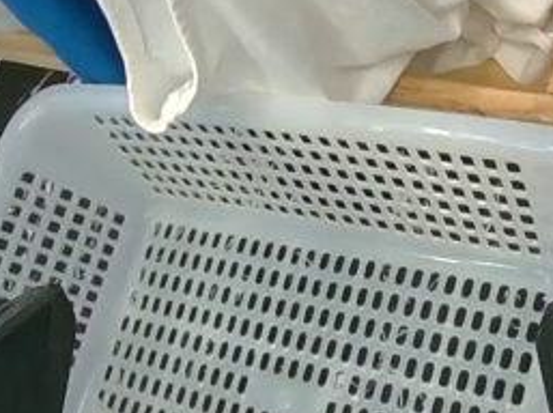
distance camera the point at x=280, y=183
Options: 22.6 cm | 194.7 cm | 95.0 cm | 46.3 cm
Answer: 46.3 cm
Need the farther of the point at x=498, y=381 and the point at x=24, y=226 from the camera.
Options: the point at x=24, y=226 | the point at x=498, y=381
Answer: the point at x=24, y=226
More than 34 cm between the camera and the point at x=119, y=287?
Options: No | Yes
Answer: Yes
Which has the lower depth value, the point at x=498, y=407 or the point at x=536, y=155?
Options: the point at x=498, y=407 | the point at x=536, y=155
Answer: the point at x=536, y=155
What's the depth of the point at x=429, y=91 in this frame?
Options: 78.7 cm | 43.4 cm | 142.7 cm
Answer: 43.4 cm
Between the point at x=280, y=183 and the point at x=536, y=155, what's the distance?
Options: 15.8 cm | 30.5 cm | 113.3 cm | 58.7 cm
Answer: 15.8 cm
